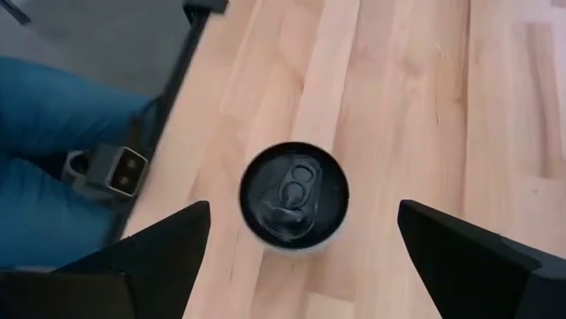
(1) whats the distance to the black-topped can near [294, 186] from the gripper fingers
Solution: 3.6 centimetres
